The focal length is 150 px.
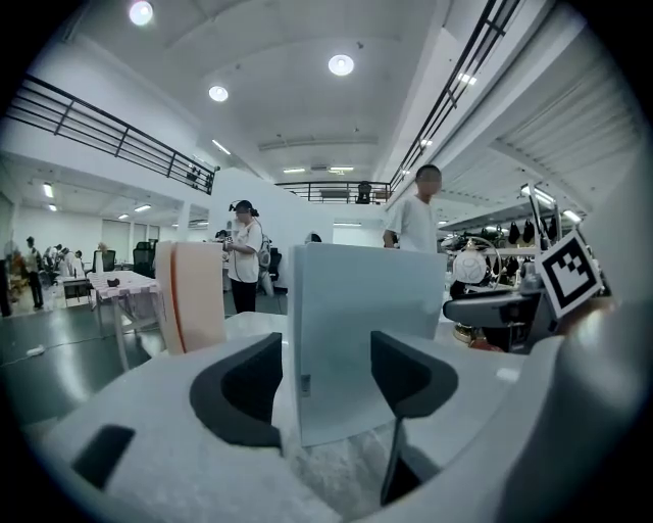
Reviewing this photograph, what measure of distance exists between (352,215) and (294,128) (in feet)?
13.763

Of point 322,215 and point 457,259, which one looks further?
point 322,215

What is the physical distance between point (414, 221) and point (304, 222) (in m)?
3.051

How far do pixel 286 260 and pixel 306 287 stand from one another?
3.756m

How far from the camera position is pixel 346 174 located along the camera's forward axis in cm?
771.6

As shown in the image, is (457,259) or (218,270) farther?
(457,259)

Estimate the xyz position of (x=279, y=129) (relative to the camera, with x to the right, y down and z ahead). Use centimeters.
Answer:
(-186.8, -504.1, 495.3)

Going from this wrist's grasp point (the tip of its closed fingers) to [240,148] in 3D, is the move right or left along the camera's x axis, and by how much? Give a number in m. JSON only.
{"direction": "left", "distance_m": 3.672}

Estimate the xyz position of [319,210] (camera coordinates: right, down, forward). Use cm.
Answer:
(-16.1, -114.5, 379.0)

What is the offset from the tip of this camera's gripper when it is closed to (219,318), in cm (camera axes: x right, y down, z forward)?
(-14.9, 2.8, 6.3)

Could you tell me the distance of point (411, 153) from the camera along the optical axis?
10.352 feet

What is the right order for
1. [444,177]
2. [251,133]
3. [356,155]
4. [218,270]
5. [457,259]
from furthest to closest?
1. [356,155]
2. [251,133]
3. [444,177]
4. [457,259]
5. [218,270]

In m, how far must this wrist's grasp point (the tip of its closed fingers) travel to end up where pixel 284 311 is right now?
2.717

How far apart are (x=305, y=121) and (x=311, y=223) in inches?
169.47

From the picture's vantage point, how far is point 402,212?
1052 millimetres

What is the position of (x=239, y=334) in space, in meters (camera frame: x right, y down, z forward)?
(-0.317, 0.286, 0.485)

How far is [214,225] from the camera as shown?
396.2cm

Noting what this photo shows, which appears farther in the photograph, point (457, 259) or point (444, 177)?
point (444, 177)

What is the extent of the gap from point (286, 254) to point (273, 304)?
1356 millimetres

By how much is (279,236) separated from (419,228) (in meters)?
3.348

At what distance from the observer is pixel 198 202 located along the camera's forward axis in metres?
3.655

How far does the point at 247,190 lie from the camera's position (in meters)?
3.853

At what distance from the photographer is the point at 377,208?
5066 mm

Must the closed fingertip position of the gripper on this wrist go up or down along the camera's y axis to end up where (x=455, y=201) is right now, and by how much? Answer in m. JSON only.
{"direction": "up", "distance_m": 1.344}

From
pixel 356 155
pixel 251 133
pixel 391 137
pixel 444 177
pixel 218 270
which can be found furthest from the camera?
pixel 356 155

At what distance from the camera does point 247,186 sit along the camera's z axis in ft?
12.661

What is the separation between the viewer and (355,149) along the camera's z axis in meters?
6.123
